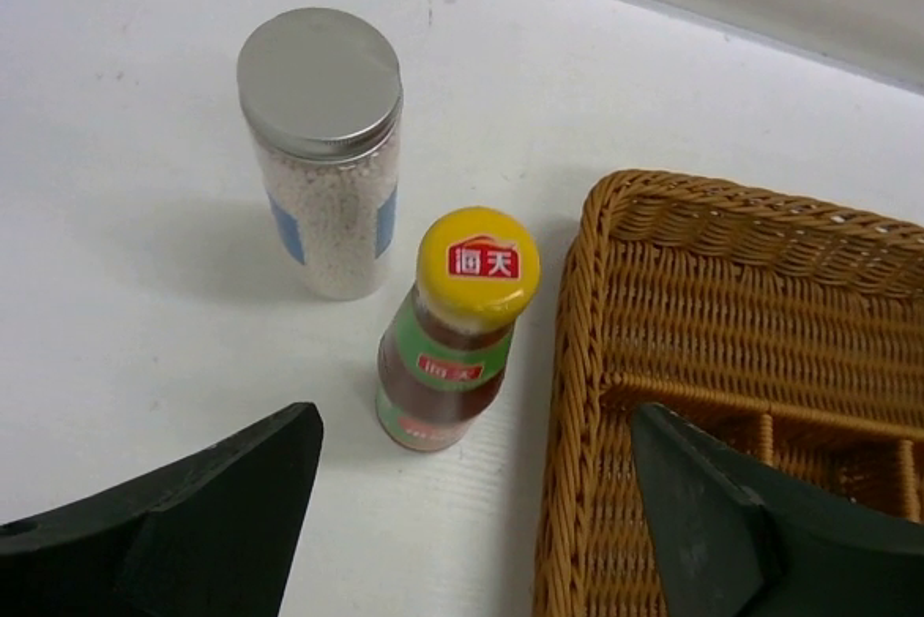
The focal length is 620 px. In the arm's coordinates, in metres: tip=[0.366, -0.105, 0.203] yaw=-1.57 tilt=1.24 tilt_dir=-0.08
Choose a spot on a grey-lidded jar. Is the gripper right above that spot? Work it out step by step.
Grey-lidded jar: at (320, 87)
Going straight down, the gripper lands at: (404, 500)
Error right in the image ~ -0.049 m
Error up in the image ~ 0.125 m
Image right, in the arm's axes = (cos(yaw), sin(yaw)) = (cos(-1.57), sin(-1.57)) = (0.001, -1.000)
Image up, in the arm's axes = (-sin(yaw), cos(yaw)) = (1.000, 0.001)
Move = error right * image right + error up * image up = -0.049 * (0.001, -1.000) + 0.125 * (1.000, 0.001) = (0.125, 0.049) m
New position = tip + move = (0.366, -0.105) + (0.125, 0.049) = (0.491, -0.056) m
Distance to move = sqrt(0.125**2 + 0.049**2) = 0.134 m
Lined up (within 0.02 m)? 0.134 >= 0.02, so no
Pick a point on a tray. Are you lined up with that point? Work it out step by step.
Tray: at (828, 336)
Going straight down, the gripper lands at: (404, 500)
Error right in the image ~ 0.265 m
Error up in the image ~ 0.107 m
Image right, in the arm's axes = (cos(yaw), sin(yaw)) = (cos(-1.57), sin(-1.57)) = (0.001, -1.000)
Image up, in the arm's axes = (-sin(yaw), cos(yaw)) = (1.000, 0.001)
Move = error right * image right + error up * image up = 0.265 * (0.001, -1.000) + 0.107 * (1.000, 0.001) = (0.107, -0.265) m
New position = tip + move = (0.366, -0.105) + (0.107, -0.265) = (0.473, -0.370) m
Distance to move = sqrt(0.107**2 + (-0.265)**2) = 0.286 m
Lined up (within 0.02 m)? 0.286 >= 0.02, so no
